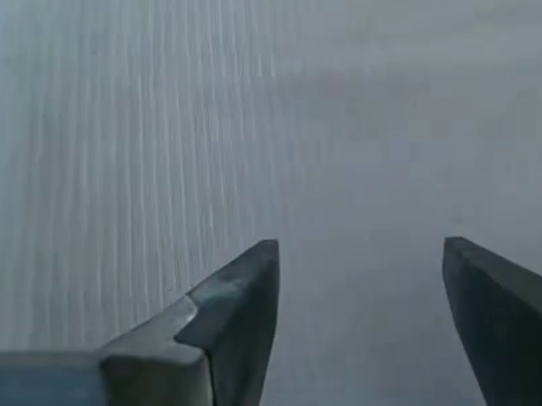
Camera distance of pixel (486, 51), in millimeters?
about 142 millimeters

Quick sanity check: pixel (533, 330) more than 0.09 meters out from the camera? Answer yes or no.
no

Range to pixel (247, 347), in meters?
about 0.077 meters

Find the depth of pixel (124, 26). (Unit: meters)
about 0.169 meters

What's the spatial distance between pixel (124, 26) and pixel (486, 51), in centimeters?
about 13.3 centimeters

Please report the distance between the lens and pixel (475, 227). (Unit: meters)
about 0.127 meters

